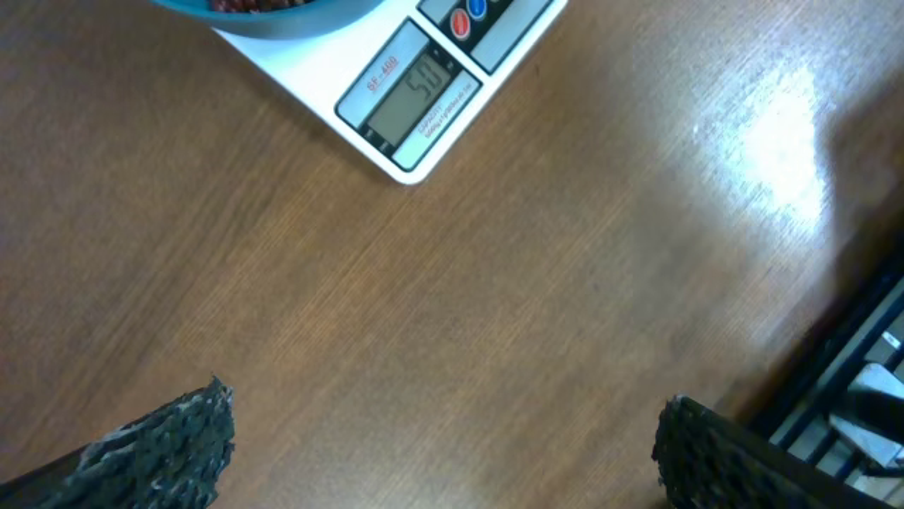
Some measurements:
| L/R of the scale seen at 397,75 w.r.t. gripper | left |
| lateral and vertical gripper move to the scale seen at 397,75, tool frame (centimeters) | 3.1 left / 5.0 up |
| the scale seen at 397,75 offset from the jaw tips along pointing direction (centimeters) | 20.3 |
